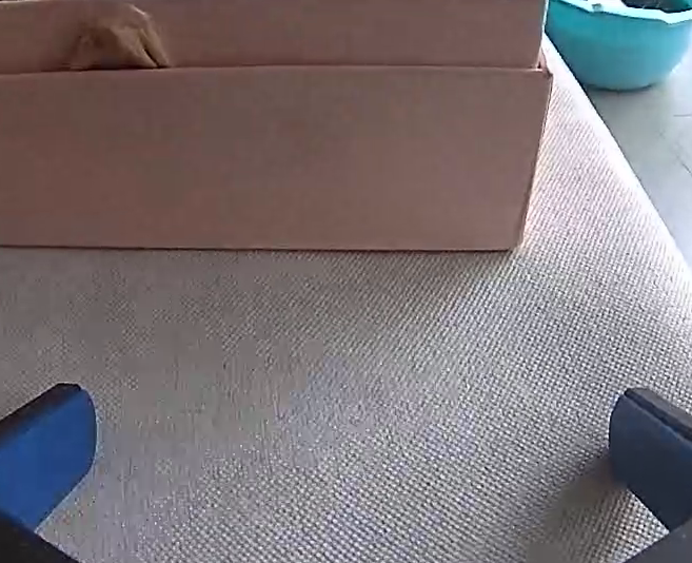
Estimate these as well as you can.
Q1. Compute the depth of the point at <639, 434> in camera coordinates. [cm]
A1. 11.8 centimetres

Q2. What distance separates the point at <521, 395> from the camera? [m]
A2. 0.156 metres

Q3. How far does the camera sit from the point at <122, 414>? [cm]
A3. 15.3 centimetres

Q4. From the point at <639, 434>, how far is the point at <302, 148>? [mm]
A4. 89 millimetres

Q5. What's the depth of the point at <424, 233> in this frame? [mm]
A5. 180 millimetres

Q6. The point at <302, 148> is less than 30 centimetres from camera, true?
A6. yes

